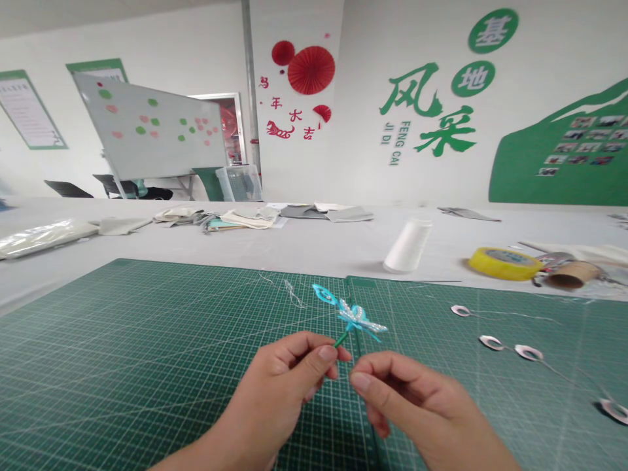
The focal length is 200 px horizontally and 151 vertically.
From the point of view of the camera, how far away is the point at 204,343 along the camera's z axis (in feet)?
0.936

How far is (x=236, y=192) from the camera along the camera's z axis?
104.60 inches

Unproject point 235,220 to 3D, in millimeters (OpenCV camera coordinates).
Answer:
(-320, -78, 781)

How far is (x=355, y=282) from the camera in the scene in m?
0.468

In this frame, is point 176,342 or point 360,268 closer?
point 176,342

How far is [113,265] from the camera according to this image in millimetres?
476

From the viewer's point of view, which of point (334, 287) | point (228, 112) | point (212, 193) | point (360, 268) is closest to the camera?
point (334, 287)

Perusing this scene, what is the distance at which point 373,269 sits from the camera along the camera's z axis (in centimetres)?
53.3

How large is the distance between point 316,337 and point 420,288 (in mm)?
354

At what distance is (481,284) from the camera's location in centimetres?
51.4

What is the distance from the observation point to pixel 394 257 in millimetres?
513

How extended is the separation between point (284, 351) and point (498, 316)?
0.421 metres

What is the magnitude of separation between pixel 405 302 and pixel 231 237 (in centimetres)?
55.4

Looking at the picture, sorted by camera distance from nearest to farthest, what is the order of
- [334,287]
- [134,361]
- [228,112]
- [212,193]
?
[134,361] < [334,287] < [212,193] < [228,112]

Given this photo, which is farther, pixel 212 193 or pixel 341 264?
pixel 212 193

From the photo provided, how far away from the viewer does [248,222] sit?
2.565 feet

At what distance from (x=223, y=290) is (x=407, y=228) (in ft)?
1.409

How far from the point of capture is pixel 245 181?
105.93 inches

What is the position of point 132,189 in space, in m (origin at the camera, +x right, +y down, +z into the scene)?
(-2.954, -1.001, 2.866)

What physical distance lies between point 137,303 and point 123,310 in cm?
2.5

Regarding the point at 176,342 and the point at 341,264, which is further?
the point at 341,264

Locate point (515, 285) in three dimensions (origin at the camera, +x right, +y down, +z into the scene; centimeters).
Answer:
(43.9, 14.6, 52.4)

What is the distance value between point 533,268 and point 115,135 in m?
2.695
